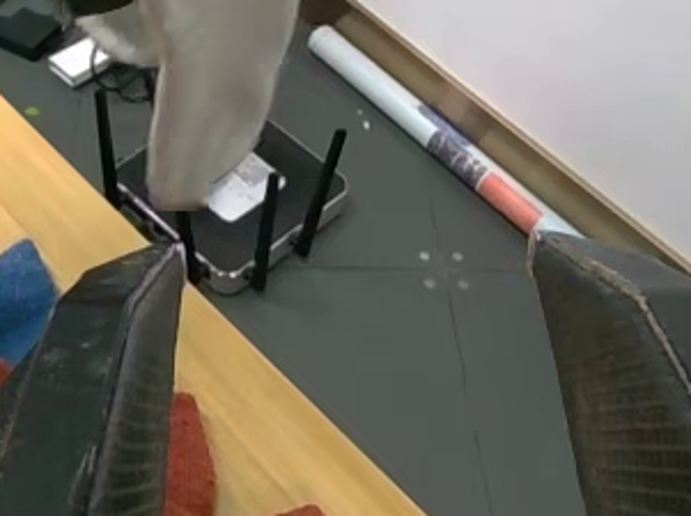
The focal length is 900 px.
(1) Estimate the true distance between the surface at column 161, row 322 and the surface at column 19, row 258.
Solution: Roughly 10.0 inches.
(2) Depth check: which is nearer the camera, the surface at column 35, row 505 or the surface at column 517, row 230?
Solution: The surface at column 35, row 505 is the nearer one.
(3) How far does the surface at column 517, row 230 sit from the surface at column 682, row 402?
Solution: Estimated: 45.6 inches.
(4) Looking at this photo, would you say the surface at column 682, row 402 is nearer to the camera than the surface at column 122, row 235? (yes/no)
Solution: Yes
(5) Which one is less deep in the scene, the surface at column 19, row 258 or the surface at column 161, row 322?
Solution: It's the surface at column 161, row 322.
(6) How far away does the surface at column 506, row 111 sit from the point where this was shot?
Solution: Close to 48.1 inches.
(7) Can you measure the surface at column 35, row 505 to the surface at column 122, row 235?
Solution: ~11.6 inches
